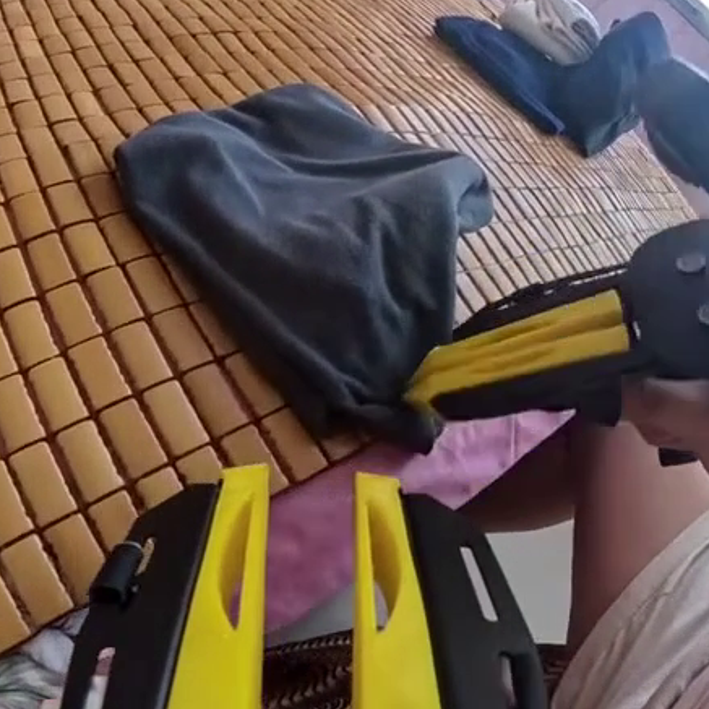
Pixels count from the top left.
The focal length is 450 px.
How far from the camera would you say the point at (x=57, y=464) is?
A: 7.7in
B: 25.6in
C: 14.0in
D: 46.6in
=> A: 7.7in
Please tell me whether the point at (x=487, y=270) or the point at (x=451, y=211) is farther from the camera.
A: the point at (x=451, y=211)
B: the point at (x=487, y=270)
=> B: the point at (x=487, y=270)
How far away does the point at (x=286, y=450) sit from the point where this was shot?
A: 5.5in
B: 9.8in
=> B: 9.8in
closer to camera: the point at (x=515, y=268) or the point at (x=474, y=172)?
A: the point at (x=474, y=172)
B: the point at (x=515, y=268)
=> A: the point at (x=474, y=172)
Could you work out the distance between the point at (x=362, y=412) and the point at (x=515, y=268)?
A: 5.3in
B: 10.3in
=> B: 10.3in
